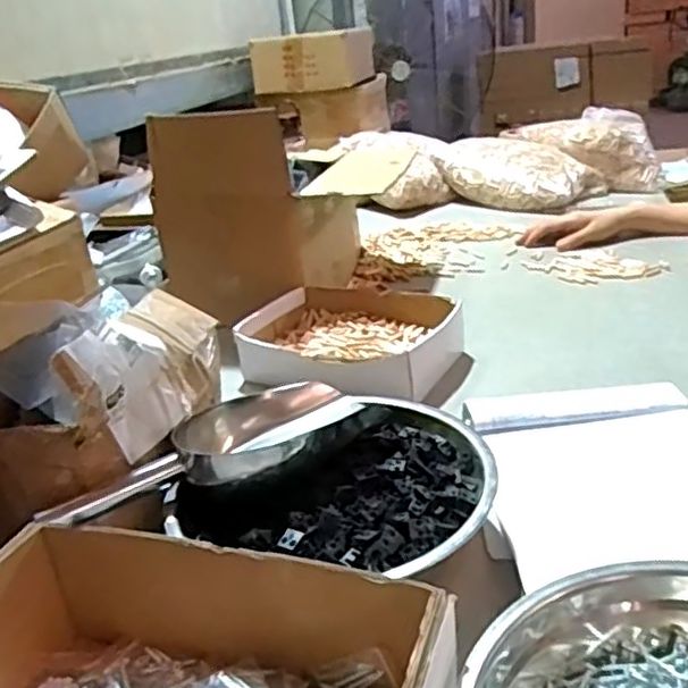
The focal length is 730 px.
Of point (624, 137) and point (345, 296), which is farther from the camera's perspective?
point (624, 137)

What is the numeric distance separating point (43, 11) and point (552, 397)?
0.89 meters

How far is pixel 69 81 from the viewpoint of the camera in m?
1.10

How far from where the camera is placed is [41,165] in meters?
0.76

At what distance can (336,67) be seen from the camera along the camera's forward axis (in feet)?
5.42

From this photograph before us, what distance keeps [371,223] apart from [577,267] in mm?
424

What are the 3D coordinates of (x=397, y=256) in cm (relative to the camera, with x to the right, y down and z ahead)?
(8.9, -14.5, 119.8)

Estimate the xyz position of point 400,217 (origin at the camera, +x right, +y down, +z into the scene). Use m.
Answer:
(0.112, -0.252, 1.448)

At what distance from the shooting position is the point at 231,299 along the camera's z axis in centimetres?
100.3

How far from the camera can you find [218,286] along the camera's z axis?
1007mm

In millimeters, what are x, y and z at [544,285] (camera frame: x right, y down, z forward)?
(287, -84, 1041)

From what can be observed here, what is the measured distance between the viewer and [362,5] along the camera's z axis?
2.64m

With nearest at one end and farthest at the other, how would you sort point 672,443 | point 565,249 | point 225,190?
point 672,443 < point 225,190 < point 565,249

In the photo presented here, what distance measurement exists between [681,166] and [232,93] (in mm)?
1160

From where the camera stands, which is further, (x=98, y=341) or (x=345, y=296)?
(x=345, y=296)

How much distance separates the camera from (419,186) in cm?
146.1

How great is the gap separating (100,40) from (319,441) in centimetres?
89.5

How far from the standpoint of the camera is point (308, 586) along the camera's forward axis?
0.43m

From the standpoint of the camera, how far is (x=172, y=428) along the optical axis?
57.5 centimetres

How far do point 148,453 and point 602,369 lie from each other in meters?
0.52

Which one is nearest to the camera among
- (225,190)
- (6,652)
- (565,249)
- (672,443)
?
(6,652)

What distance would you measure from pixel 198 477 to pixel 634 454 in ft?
1.24
